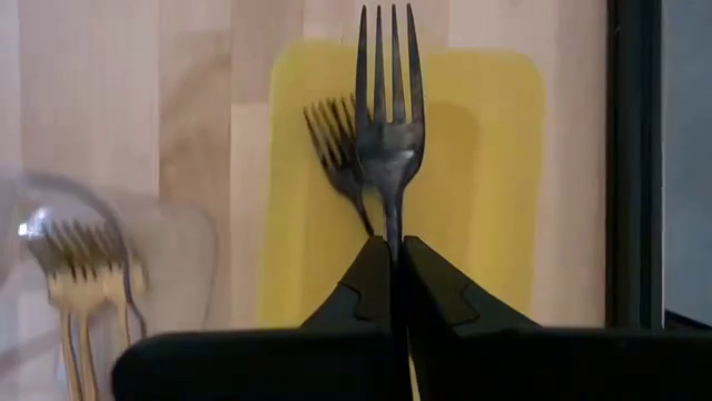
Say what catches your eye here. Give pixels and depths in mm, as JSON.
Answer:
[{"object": "yellow tray", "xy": [488, 167], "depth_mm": 235}, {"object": "black fork", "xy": [386, 126], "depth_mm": 115}]

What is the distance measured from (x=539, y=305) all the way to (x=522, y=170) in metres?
0.088

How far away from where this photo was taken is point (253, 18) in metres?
0.240

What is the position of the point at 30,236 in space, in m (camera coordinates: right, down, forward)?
(-0.216, 0.023, 0.237)

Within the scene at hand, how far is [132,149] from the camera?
0.239 m

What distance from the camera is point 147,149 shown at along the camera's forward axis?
23.9 cm

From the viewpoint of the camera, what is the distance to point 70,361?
0.770 ft

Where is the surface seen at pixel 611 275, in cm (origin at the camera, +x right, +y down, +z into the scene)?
(16.5, 4.7, 23.0)

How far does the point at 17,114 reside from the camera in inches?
9.42

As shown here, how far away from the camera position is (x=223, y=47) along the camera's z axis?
0.240 m

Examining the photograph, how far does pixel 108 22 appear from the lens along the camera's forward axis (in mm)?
240

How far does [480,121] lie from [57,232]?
11.37 inches

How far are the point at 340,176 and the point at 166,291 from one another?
0.452 ft

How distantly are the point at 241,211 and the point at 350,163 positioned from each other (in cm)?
7.8

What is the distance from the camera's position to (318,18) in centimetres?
24.0
